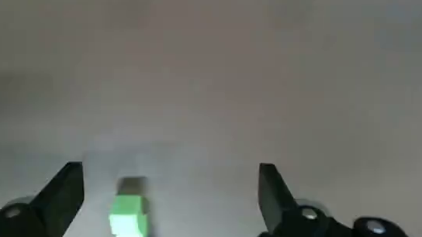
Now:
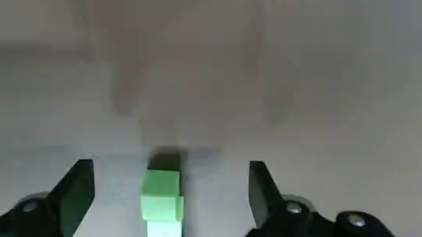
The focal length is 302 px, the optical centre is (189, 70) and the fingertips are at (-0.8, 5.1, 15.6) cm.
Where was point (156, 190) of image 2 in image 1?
[122, 210]
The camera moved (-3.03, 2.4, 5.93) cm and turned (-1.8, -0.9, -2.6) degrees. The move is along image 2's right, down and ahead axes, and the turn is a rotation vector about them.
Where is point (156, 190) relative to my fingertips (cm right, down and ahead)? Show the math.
Match in image 1: (122, 210)
Lens distortion: small
Without the rotation = (122, 210) rotated by (1.8, 0.9, 2.6) degrees = (122, 195)
Disparity in x = 122 - 156 = -34 px
Pixels from centre = 122 - 189 = -67 px
Depth = (focal length * move right - pixels from centre * move ahead) / disparity = (302 * (-3.03) - (-67) * 5.93) / (-34) = (-915.06 - (-397.31)) / (-34) = -517.75 / (-34) = 15.2 cm
Right of the camera = (x - centre x) * depth / focal length = (156 - 189) * 15.2 / 302 = -1.7 cm
Down from the camera = (y - centre y) * depth / focal length = (190 - 70) * 15.2 / 302 = 6.0 cm
From the fingertips = (right, down, depth) - fingertips = (-1.7, 6.0, 15.2) - (-0.8, 5.1, 15.6) = (-0.9, 0.9, -0.4) cm
Is that point where the fingertips would close? yes
